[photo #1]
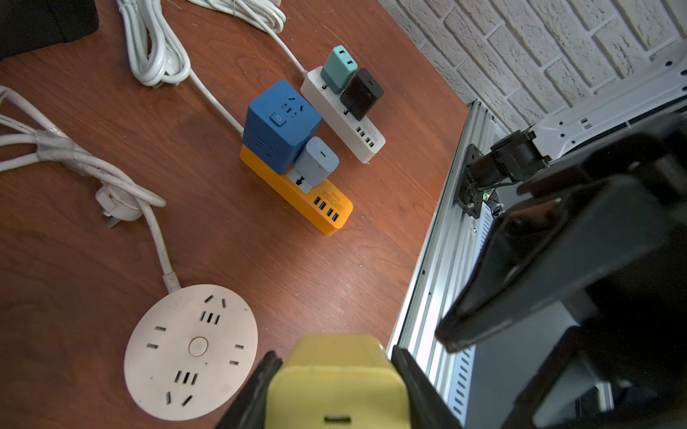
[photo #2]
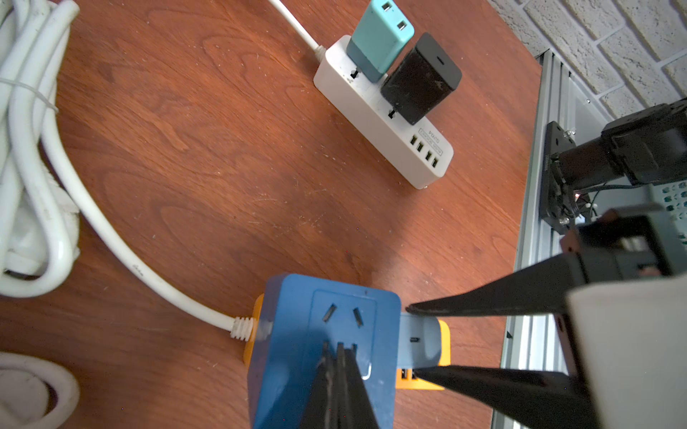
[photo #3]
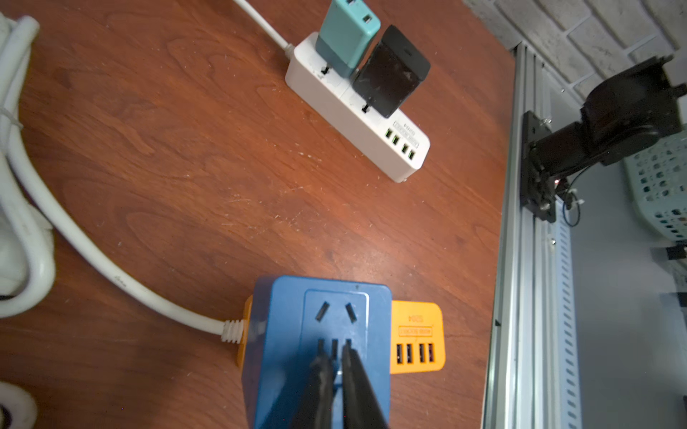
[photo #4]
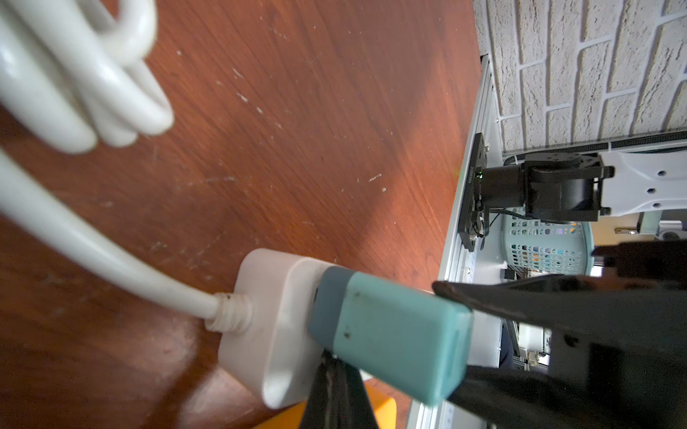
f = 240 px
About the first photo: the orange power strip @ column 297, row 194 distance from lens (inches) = 11.7
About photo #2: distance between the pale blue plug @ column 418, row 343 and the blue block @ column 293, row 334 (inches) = 3.1
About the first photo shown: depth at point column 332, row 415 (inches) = 2.8
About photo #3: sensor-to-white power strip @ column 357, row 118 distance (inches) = 8.7
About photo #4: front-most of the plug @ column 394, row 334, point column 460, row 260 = plug @ column 394, row 334
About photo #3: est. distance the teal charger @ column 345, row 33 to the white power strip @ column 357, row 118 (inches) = 2.4
